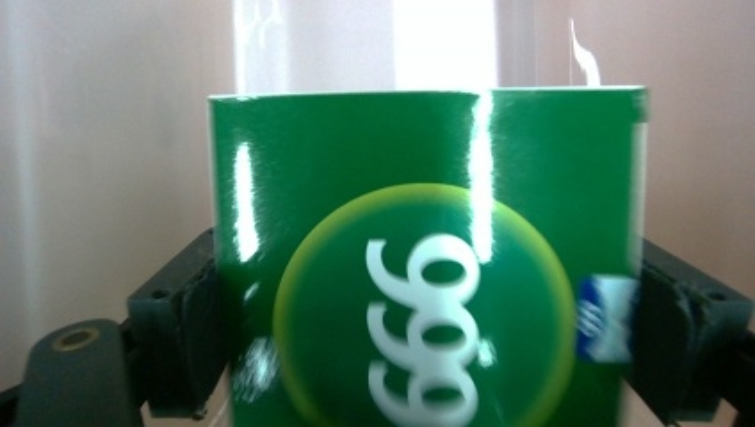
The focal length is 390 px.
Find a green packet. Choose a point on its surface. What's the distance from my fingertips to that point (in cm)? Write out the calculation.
Where the fingertips would meet: pixel (407, 235), depth: about 11.2 cm
Green packet: pixel (428, 212), depth: about 6.8 cm
Ahead = object depth - fingertip depth = 6.8 - 11.2 = -4.4 cm
Right of the fingertips: about 0.0 cm
Down from the fingertips: about -0.7 cm
Total distance = sqrt(ahead^2 + right^2 + down^2) = sqrt((-4.4)^2 + 0.0^2 + (-0.7)^2) = 4.5 cm
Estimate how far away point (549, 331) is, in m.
0.070
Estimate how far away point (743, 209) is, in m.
0.197
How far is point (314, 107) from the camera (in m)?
0.068
